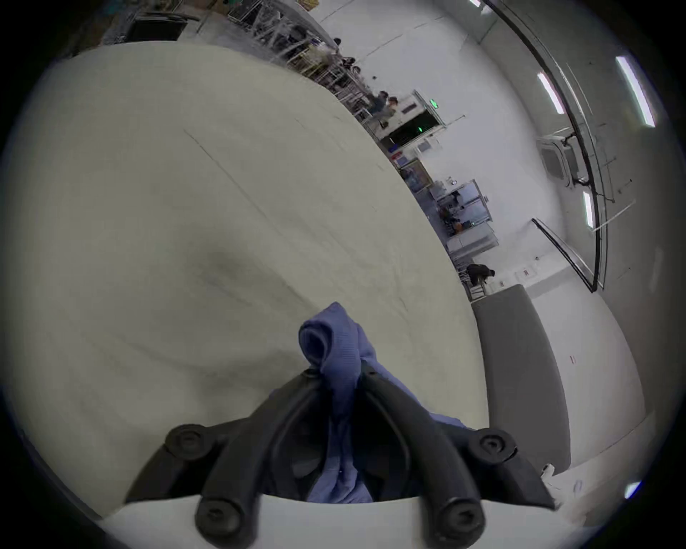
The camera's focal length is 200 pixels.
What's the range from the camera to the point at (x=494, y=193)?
562.1 cm
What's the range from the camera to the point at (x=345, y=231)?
32.3 cm
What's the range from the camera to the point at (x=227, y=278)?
14.7 cm
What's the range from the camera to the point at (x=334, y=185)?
36.6 cm
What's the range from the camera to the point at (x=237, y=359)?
13.3 cm
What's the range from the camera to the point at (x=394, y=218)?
58.3 cm
